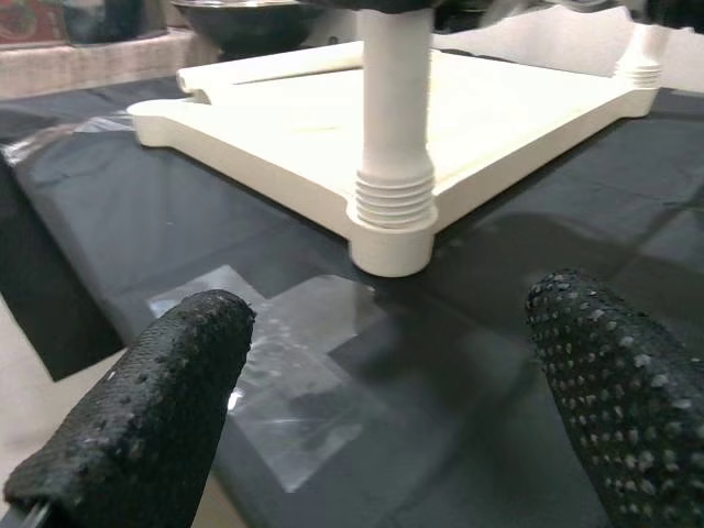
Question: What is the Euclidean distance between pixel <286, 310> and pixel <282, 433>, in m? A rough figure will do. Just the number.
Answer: 0.08

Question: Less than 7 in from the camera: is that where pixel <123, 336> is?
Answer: nope

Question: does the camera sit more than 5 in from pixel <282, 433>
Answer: yep

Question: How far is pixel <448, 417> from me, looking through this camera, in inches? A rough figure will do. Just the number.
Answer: 7

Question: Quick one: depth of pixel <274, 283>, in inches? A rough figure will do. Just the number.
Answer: 11

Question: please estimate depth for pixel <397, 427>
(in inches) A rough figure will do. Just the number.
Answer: 7

